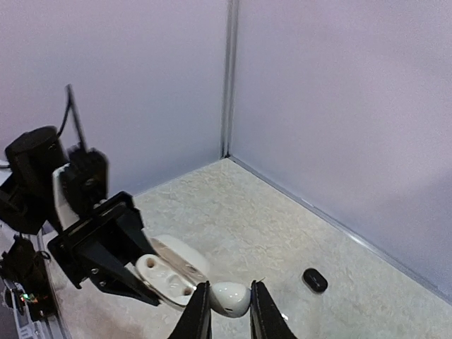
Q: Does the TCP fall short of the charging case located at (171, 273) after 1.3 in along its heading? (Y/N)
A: Y
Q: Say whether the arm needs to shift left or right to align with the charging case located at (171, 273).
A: left
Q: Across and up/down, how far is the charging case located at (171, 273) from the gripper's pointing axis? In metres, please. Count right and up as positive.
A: -0.040, -0.045
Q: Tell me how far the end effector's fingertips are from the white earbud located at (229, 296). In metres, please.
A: 0.011
